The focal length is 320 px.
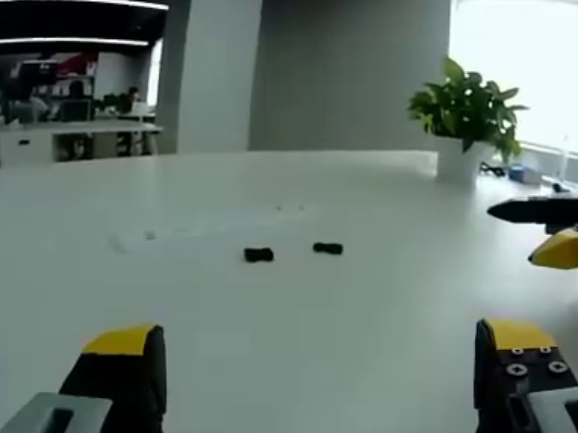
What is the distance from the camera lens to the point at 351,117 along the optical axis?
270.4cm

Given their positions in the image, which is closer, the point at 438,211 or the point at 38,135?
the point at 438,211

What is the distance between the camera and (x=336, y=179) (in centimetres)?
72.7

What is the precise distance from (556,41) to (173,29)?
311.2cm

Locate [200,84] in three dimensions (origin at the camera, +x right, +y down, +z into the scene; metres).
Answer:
(-0.740, -1.057, 2.386)

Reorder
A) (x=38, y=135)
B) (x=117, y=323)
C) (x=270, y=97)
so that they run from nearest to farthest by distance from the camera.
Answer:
(x=117, y=323) < (x=38, y=135) < (x=270, y=97)

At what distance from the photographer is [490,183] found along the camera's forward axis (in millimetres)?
872

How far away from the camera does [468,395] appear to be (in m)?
0.153

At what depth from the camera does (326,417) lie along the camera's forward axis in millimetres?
148

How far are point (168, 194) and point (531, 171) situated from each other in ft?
4.026

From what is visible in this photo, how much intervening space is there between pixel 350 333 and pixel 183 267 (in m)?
0.163

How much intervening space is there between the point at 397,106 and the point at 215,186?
2.245 metres

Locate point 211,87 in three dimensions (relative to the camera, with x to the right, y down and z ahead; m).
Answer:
(-0.665, -1.057, 2.459)

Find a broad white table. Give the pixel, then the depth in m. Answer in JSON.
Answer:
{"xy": [268, 374], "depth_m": 0.177}

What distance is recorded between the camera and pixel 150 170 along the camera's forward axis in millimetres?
650

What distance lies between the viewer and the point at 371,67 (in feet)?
8.125

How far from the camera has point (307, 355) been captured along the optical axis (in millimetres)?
198

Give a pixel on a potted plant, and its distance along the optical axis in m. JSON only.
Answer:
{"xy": [468, 114], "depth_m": 0.733}

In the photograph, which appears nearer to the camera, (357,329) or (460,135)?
(357,329)
